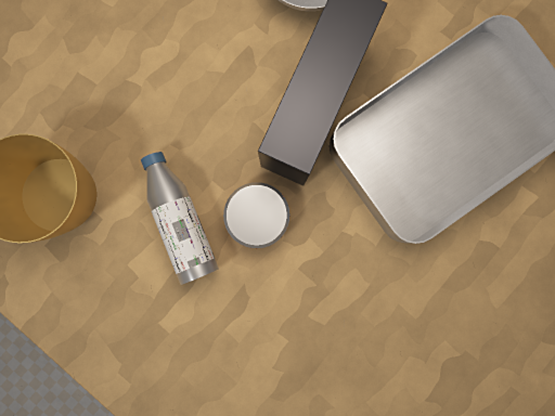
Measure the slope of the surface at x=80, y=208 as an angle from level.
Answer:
84°
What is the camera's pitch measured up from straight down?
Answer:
3°
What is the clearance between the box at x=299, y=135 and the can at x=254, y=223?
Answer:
2.0 centimeters
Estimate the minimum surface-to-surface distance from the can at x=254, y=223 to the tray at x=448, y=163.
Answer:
8.5 centimeters
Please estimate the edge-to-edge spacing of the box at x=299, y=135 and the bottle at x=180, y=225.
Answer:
10.1 centimeters
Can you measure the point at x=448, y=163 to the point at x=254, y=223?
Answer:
27.6 centimeters
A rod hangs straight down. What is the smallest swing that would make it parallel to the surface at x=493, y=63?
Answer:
90°
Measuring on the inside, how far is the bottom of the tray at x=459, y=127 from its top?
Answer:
4.7 centimeters
